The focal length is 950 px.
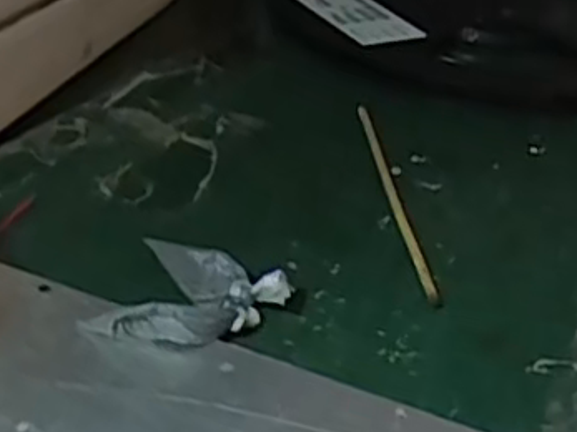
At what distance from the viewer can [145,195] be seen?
453mm

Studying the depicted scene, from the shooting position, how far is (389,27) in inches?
23.96

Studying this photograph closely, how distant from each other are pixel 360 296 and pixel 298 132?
14.4cm

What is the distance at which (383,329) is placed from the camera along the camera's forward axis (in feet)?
1.22

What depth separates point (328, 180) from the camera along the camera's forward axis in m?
0.46

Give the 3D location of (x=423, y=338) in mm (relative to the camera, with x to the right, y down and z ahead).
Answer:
(53, 48, 368)

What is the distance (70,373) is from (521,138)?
0.29 metres

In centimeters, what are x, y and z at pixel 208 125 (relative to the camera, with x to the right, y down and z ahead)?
(-4.2, -4.9, 51.7)

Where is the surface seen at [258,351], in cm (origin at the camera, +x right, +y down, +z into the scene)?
(-1.1, 4.9, 34.9)

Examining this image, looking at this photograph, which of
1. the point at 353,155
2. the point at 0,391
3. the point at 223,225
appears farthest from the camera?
the point at 353,155

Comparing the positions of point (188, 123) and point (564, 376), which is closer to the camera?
point (564, 376)

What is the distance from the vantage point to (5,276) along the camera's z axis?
1.268 ft

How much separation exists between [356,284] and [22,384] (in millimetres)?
137

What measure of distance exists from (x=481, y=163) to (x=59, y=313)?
0.23 m

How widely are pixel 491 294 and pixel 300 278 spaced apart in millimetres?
80

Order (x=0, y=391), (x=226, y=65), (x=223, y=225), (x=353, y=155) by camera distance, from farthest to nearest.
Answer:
1. (x=226, y=65)
2. (x=353, y=155)
3. (x=223, y=225)
4. (x=0, y=391)

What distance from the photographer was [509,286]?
399 millimetres

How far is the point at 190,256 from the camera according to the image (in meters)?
0.40

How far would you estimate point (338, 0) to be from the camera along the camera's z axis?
643 millimetres

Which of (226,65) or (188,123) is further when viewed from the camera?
(226,65)

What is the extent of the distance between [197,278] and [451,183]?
6.01 inches

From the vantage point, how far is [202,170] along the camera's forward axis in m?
0.47
